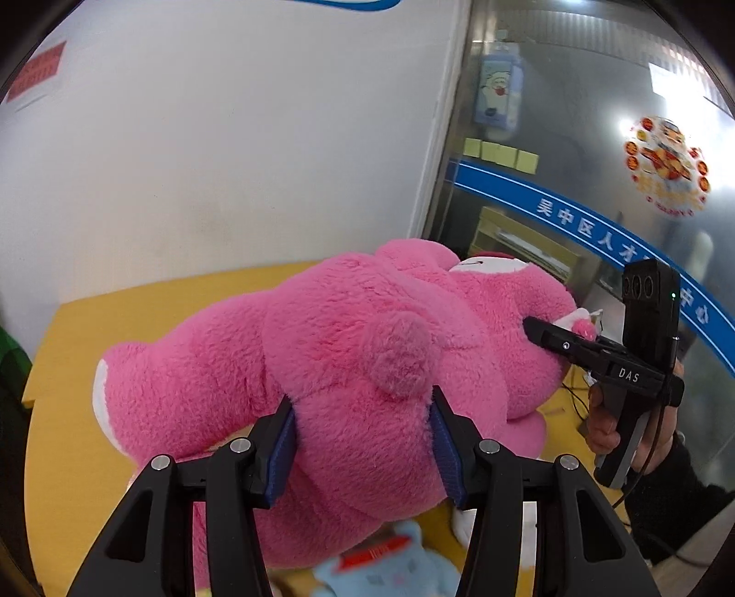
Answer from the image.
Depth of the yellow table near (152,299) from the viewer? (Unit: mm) ~598 millimeters
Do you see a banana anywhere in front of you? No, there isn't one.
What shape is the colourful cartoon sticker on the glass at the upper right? It is roughly round.
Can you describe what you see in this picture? A big pink plush toy is between my black gripper jaws above a yellow table with other soft toys, while a person's hand holds another black gripper on the right.
